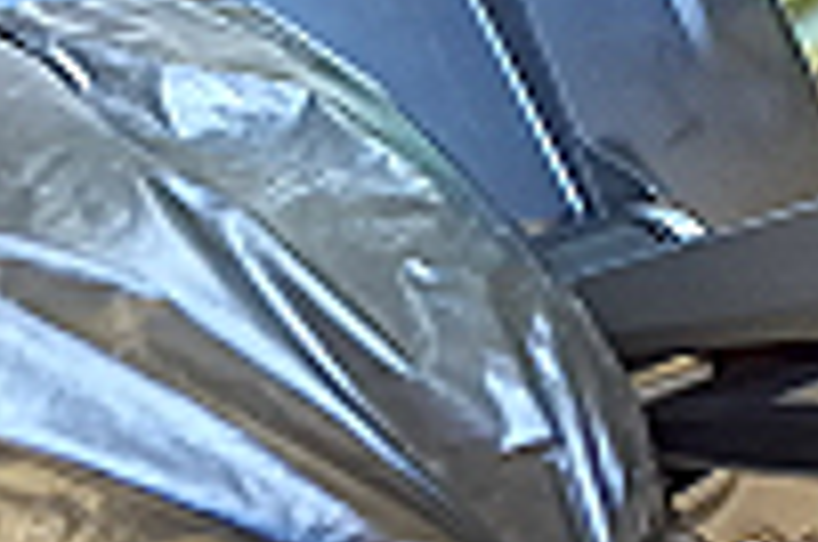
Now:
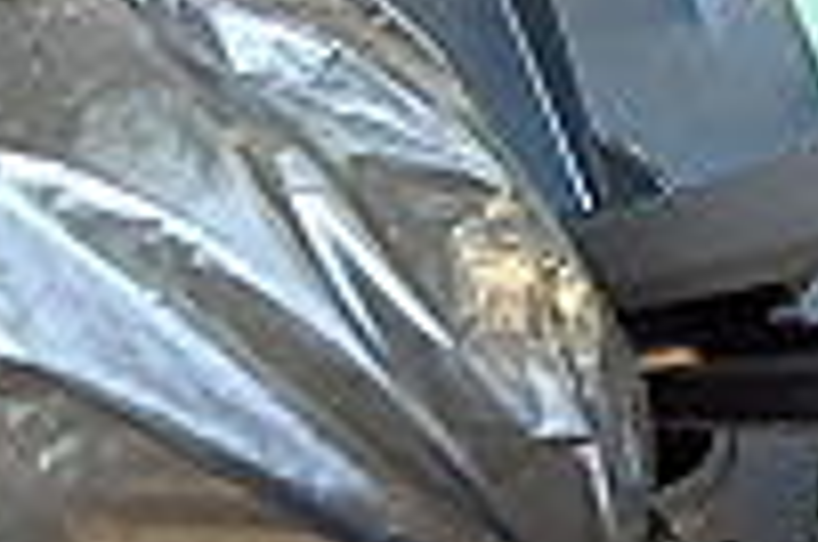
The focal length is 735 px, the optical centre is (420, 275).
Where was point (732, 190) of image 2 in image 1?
[733, 254]
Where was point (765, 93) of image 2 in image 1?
[747, 78]
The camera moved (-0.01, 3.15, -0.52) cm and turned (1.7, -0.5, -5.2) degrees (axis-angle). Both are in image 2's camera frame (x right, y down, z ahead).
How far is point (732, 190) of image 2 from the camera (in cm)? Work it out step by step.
Match in image 1: (733, 254)
Lens distortion: small
Without the rotation = (733, 254) rotated by (-1.7, 0.5, 5.2) degrees = (740, 305)
Disparity in y = 305 - 190 = 115 px
Pixels from centre = 305 - 275 = 30 px
Depth = (focal length × move down - pixels from centre × move ahead) / disparity = (735 × 3.15 - 30 × (-0.52)) / 115 = (2315.25 - (-15.6)) / 115 = 2330.85 / 115 = 20.3 cm
